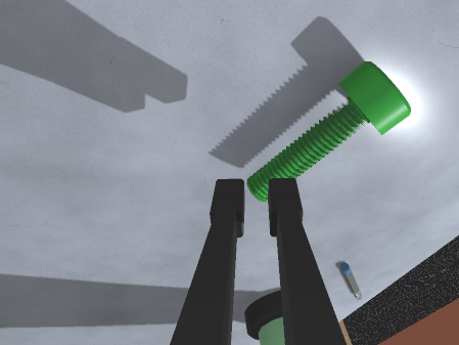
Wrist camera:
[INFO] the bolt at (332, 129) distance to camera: 0.124 m
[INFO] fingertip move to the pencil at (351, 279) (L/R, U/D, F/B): right 0.093 m, down 0.179 m and forward 0.084 m
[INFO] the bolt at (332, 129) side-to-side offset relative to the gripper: right 0.034 m
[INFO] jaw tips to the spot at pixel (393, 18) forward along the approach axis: 0.039 m
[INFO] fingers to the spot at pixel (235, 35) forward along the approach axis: 0.028 m
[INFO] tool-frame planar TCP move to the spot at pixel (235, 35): left 0.007 m and up 0.055 m
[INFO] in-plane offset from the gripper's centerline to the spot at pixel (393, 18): right 0.058 m and up 0.060 m
